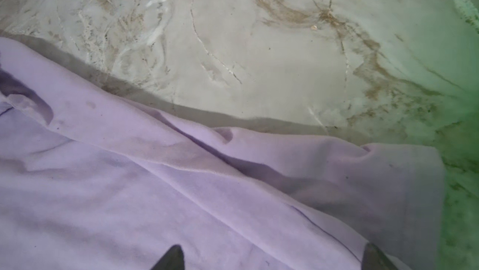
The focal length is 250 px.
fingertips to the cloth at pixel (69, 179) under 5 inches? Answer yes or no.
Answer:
no
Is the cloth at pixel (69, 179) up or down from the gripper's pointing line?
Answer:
down
